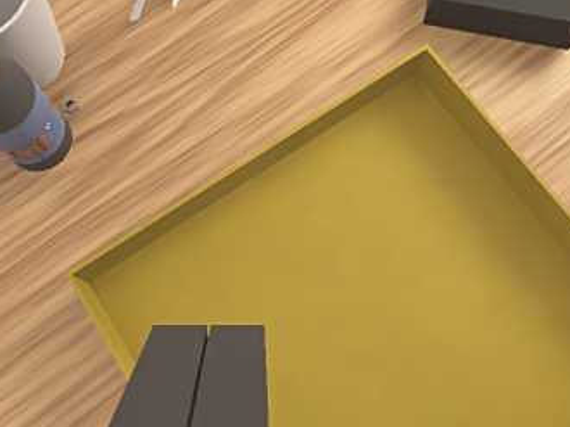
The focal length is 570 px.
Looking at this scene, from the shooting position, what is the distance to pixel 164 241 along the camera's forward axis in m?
0.378

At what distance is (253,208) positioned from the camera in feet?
1.262

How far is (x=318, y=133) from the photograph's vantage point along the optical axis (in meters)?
0.396

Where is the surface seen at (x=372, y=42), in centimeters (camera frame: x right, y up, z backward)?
(6.3, 12.4, -42.3)

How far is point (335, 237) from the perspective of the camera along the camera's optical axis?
37.9 cm

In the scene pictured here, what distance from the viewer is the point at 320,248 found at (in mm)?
377

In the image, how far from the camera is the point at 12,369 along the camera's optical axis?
1.173 ft

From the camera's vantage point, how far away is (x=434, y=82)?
1.305 feet

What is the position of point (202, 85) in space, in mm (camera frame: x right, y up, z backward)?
(-59, 92, -414)

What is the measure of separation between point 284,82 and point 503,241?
18.5 cm

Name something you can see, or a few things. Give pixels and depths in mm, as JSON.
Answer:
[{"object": "nut", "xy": [68, 102], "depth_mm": 407}, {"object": "bottle", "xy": [2, 104], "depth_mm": 321}, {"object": "tray", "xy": [396, 317], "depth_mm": 364}]

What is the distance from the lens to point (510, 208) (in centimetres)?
38.4
